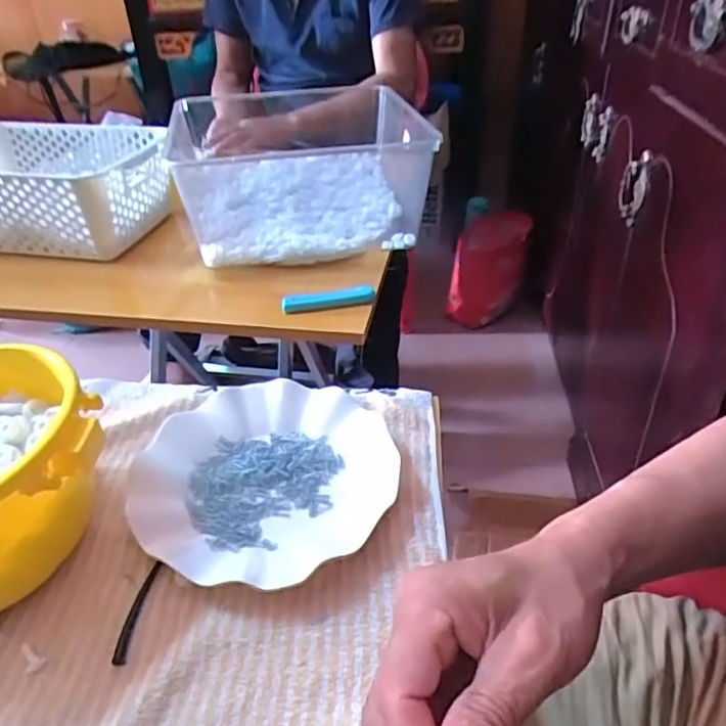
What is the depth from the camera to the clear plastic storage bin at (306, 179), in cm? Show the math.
Opposite edges: (166, 157), (442, 140)
True size across the line of sight ~ 35.4 cm
Size in the image = sqrt((442 - 166)**2 + (157 - 140)**2) = 277 px
Focal length ~ 610 px
Depth = focal length * true size / size in the image = 610 * 35.4 / 277 = 78.0 cm
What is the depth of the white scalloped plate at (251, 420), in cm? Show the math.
Opposite edges: (128, 485), (398, 485)
True size across the line of sight ~ 19.3 cm
Size in the image = 398 - 128 = 270 px
Depth = focal length * true size / size in the image = 610 * 19.3 / 270 = 43.6 cm
